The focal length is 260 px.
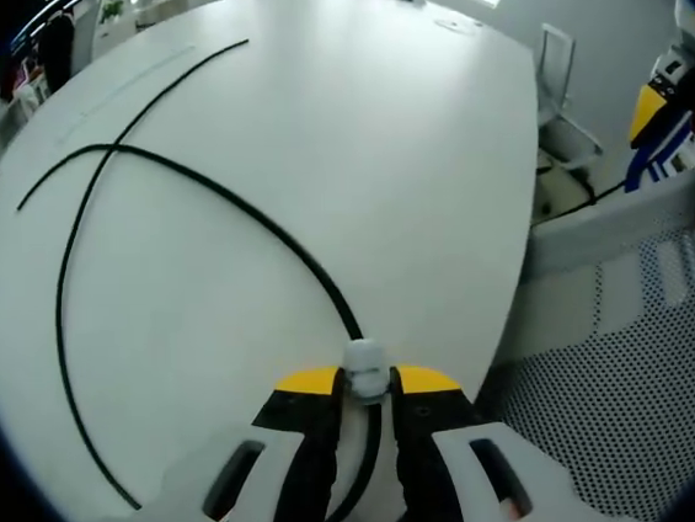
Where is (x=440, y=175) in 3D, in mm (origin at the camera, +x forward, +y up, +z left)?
(198, 71, -77)

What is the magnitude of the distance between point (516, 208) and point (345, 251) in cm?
16.3

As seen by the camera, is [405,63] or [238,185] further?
[405,63]

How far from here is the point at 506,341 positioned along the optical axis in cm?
15.6

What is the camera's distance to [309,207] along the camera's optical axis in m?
0.169

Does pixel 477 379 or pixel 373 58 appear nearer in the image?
pixel 477 379

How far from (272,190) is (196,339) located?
0.358ft

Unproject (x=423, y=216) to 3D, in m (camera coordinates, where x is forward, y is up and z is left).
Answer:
(0.178, 0.032, -0.054)

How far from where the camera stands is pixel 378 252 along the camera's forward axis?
0.530ft

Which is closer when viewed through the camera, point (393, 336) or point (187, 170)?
point (393, 336)

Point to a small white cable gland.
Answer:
(364,367)

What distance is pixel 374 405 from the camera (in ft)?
0.393

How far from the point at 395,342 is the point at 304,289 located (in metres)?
0.059

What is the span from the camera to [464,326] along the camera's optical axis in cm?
14.8

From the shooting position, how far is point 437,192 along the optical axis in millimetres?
189

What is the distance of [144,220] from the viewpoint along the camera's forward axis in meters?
0.150

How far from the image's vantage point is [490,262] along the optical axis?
0.169m

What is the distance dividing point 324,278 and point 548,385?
160 mm
